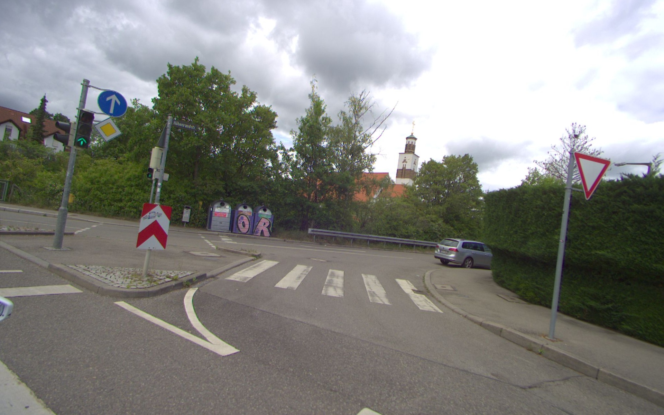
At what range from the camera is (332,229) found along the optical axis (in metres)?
21.5

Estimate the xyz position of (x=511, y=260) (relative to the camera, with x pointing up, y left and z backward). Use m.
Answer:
(-1.28, -5.48, -10.49)

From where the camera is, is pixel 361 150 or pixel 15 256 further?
pixel 361 150

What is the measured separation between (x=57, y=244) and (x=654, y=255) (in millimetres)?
11862

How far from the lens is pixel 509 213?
9927mm

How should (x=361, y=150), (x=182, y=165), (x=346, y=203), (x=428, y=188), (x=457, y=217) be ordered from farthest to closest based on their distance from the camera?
(x=428, y=188) → (x=457, y=217) → (x=346, y=203) → (x=361, y=150) → (x=182, y=165)

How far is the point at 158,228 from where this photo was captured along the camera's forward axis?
5.87m

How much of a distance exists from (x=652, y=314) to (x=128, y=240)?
1360 centimetres

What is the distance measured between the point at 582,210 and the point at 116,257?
10.4 metres

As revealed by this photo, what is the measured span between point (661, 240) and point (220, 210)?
17.3 m

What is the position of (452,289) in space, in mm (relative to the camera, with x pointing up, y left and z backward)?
(-2024, -3413, -9826)

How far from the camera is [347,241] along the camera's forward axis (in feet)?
72.1

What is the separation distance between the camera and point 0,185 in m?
17.7

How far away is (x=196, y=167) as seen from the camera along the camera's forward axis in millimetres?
19765

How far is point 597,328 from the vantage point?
696cm

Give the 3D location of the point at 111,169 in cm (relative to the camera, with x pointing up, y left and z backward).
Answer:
(238, 1175, -1810)

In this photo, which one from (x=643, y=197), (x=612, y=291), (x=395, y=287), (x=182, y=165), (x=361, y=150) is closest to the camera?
(x=643, y=197)

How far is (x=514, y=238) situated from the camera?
9622mm

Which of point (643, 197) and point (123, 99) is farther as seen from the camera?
point (123, 99)

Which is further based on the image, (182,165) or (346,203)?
(346,203)

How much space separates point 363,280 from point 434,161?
21.9 m

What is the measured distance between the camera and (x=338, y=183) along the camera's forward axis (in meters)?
21.1

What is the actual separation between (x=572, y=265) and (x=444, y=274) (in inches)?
216
